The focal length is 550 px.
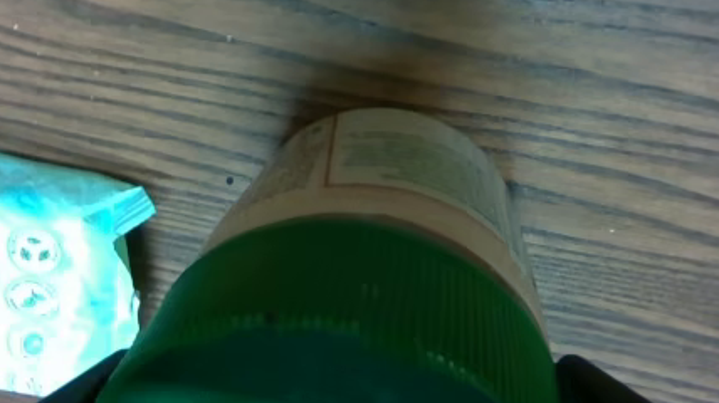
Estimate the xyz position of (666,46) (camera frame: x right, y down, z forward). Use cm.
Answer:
(6.8, -3.5, 12.0)

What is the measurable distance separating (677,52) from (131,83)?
13.2cm

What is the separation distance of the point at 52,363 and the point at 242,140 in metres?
0.088

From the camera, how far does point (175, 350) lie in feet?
0.208

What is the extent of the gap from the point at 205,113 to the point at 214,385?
94 millimetres

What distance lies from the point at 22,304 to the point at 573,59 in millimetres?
157

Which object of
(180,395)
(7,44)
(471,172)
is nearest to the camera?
(180,395)

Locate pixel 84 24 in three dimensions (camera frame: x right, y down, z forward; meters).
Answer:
(-0.070, -0.045, 0.136)

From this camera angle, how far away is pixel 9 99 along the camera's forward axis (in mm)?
148

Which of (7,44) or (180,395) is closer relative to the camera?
(180,395)

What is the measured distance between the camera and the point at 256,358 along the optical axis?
62 mm

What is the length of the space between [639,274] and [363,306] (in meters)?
0.108

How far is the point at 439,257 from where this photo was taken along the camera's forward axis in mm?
78

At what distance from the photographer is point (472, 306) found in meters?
0.072

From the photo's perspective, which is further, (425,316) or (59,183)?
(59,183)

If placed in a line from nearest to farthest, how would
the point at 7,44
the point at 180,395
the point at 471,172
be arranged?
the point at 180,395 < the point at 471,172 < the point at 7,44

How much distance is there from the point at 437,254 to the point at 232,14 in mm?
84

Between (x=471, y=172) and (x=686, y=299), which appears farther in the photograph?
(x=686, y=299)

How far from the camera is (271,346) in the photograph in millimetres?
62

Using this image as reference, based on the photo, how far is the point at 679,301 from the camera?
146mm

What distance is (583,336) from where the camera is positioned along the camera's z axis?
155 millimetres

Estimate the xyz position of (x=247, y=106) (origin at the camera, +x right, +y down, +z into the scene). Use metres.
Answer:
(-0.029, -0.024, 0.139)

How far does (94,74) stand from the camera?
0.141 metres
